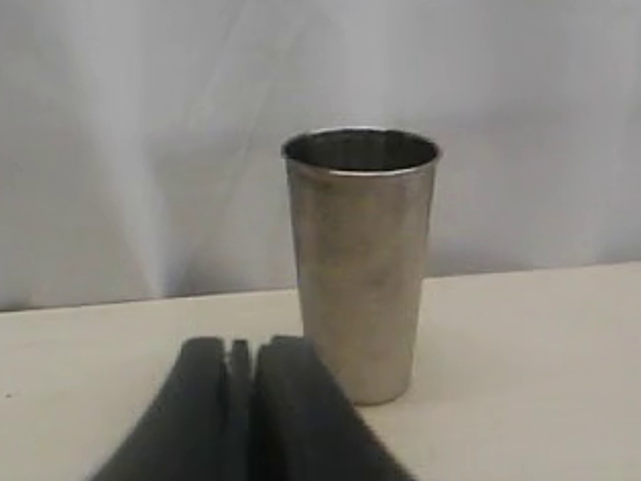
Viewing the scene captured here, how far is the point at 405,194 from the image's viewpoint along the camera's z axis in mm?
532

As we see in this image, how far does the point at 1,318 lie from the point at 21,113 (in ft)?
0.472

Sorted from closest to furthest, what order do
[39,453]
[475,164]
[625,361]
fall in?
[39,453]
[625,361]
[475,164]

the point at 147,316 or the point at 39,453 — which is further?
the point at 147,316

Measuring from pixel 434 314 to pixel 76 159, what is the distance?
10.44 inches

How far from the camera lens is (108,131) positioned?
0.660m

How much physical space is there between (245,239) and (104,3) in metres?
0.193

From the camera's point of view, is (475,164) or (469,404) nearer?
(469,404)

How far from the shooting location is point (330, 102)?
69.2 centimetres

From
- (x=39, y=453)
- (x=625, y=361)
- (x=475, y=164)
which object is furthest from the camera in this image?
(x=475, y=164)

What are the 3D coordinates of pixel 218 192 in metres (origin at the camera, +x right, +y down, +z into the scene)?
(-0.071, -0.034, 0.698)

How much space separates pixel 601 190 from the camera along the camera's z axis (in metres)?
0.766

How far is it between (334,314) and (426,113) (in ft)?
0.702

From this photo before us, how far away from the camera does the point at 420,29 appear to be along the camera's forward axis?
0.687m

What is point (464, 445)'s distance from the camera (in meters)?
0.547

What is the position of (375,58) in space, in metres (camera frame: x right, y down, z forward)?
(0.038, -0.126, 0.687)

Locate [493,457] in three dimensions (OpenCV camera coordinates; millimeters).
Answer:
(89, 112, 537)

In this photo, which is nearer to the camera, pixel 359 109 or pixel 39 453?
pixel 39 453

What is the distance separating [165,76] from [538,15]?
0.860 ft

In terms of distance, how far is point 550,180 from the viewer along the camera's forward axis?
0.753 meters

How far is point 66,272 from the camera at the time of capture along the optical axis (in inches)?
27.32

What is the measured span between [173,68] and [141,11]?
0.043 metres

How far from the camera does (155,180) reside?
0.685m
